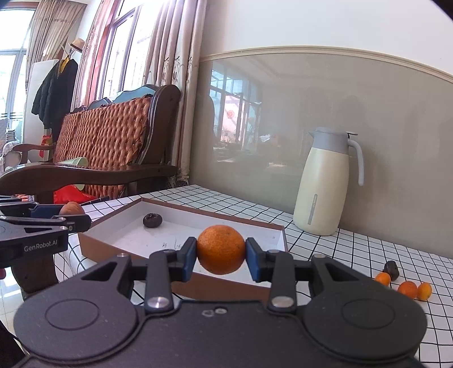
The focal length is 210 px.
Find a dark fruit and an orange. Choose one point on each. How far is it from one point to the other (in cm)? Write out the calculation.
Dark fruit: pixel (151, 220), depth ≈ 43.1 cm
Orange: pixel (382, 277), depth ≈ 27.4 cm
Offset across the image ≈ 44.6 cm
Depth offset = 43.1 - 27.4 = 15.7 cm
Total distance = √(offset across the image² + depth offset²) = √(44.6² + 15.7²) = 47.3 cm
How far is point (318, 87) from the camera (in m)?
0.56
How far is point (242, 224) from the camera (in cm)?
44.0
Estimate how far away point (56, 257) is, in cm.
38.4
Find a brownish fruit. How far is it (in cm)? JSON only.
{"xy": [220, 247], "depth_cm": 12.8}
